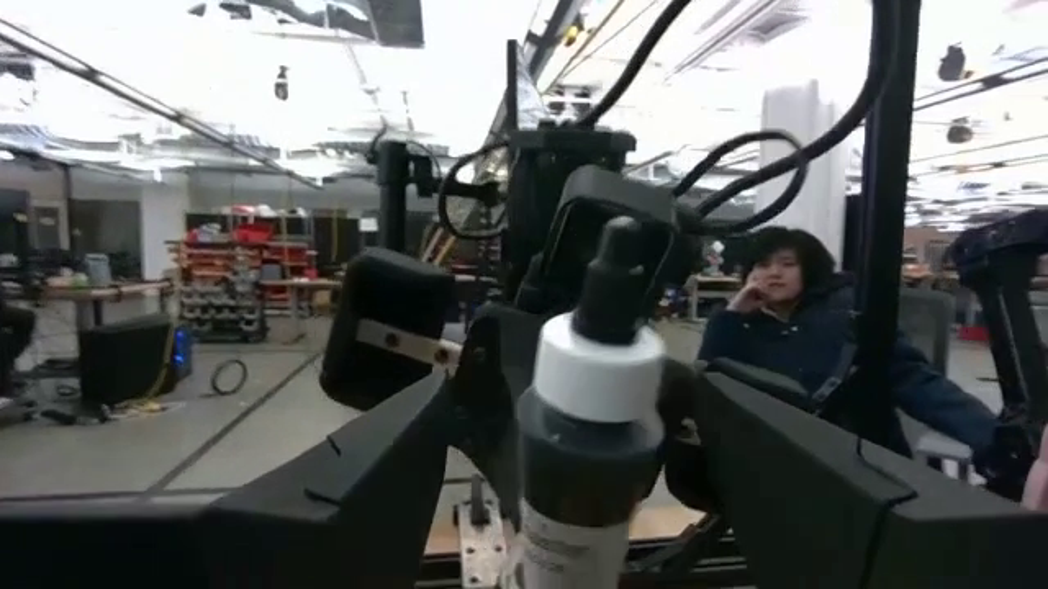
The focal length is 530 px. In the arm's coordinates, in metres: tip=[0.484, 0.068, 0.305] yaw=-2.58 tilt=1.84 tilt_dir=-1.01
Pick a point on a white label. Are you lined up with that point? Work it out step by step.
White label: at (573, 555)
Going straight down, the gripper lands at: (577, 391)
Error right in the picture ~ 0.000 m
Error up in the picture ~ 0.006 m, after correcting for the viewing angle (in raw pixels, the point is below the landing spot)
Picture right, in the arm's axes = (cos(yaw), sin(yaw)) = (cos(-2.58), sin(-2.58)) = (-0.846, -0.533)
Picture up, in the arm's axes = (-sin(yaw), cos(yaw)) = (0.533, -0.846)
Move = error right * picture right + error up * picture up = 0.000 * (-0.846, -0.533) + 0.006 * (0.533, -0.846) = (0.003, -0.005) m
New position = tip + move = (0.484, 0.068) + (0.003, -0.005) = (0.487, 0.063) m
Distance to move = sqrt(0.003**2 + (-0.005)**2) = 0.006 m
Lined up (within 0.02 m)? 0.006 < 0.02, so yes
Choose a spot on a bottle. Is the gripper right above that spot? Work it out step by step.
Bottle: at (587, 418)
Going straight down, the gripper lands at: (577, 391)
Error right in the picture ~ 0.002 m
Error up in the picture ~ 0.000 m
Picture right, in the arm's axes = (cos(yaw), sin(yaw)) = (cos(-2.58), sin(-2.58)) = (-0.846, -0.533)
Picture up, in the arm's axes = (-sin(yaw), cos(yaw)) = (0.533, -0.846)
Move = error right * picture right + error up * picture up = 0.002 * (-0.846, -0.533) + 0.000 * (0.533, -0.846) = (-0.002, -0.001) m
New position = tip + move = (0.484, 0.068) + (-0.002, -0.001) = (0.482, 0.067) m
Distance to move = sqrt((-0.002)**2 + (-0.001)**2) = 0.002 m
Lined up (within 0.02 m)? 0.002 < 0.02, so yes
